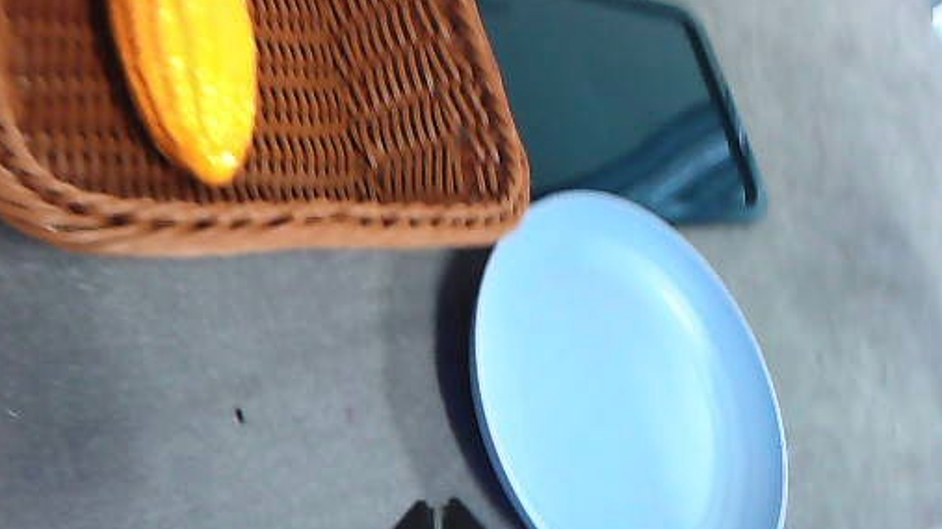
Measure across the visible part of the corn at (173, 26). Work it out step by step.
Physical span ≈ 4.3 cm
Edge pixels: (115, 35), (249, 15)
Span in the image = √((249 − 115)² + (35 − 15)²) = 135 px
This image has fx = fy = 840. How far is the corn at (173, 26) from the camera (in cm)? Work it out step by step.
Depth = focal length × physical span / span in the image = 840 × 4.3 / 135 = 26.8 cm
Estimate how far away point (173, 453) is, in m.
0.28
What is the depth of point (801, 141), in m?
0.64
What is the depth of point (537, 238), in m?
0.40
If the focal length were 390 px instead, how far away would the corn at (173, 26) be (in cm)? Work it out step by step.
Depth = focal length × physical span / span in the image = 390 × 4.3 / 135 = 12.4 cm
